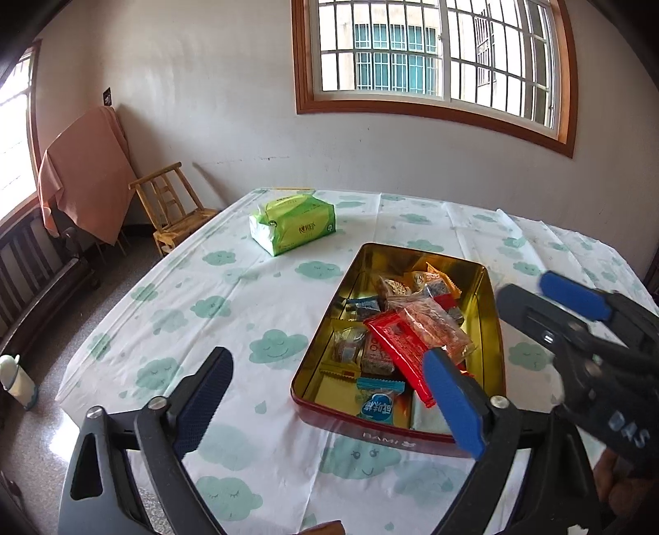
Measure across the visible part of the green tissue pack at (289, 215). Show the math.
Actual size ≈ 9.0 cm
Endpoints: (282, 197), (302, 244)
Size in pixels = √((302 − 282)² + (244 − 197)²) = 51 px
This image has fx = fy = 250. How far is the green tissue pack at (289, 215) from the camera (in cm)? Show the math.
Distance from the camera = focal length × actual size / size in pixels = 250 × 9.0 / 51 = 44.1 cm
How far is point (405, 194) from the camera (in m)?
1.230
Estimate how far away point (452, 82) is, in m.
0.940
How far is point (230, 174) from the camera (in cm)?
141.3
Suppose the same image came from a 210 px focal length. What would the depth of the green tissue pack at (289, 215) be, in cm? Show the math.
Distance from the camera = focal length × actual size / size in pixels = 210 × 9.0 / 51 = 37.1 cm
